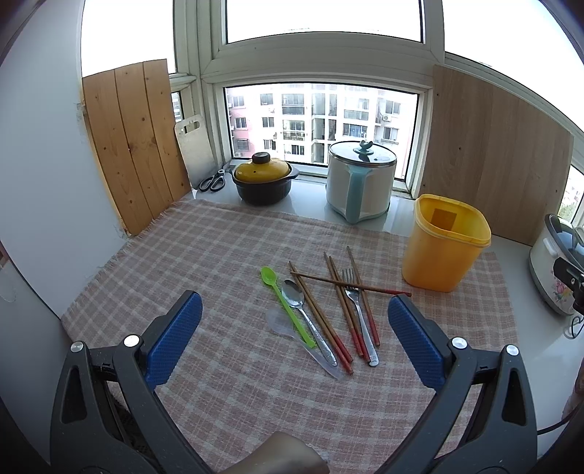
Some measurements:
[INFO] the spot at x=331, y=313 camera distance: 341 mm
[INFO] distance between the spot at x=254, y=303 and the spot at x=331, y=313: 128 mm
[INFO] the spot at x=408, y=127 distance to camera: 550 mm
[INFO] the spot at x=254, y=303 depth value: 358 mm
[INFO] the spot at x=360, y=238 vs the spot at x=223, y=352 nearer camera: the spot at x=223, y=352
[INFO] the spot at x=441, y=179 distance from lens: 481 mm
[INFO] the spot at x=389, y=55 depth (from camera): 395 mm
